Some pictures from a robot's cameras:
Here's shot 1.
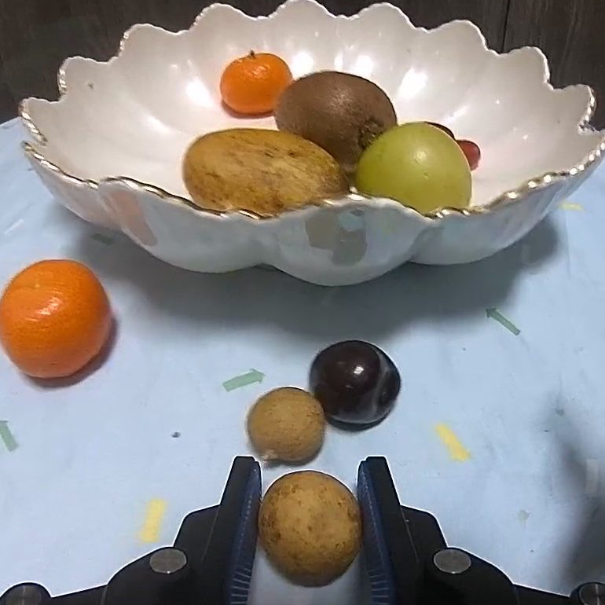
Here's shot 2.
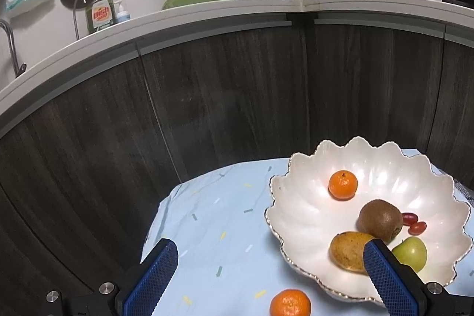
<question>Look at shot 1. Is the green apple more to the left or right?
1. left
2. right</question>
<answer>2</answer>
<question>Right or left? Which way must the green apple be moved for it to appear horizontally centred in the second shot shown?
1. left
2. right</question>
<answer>1</answer>
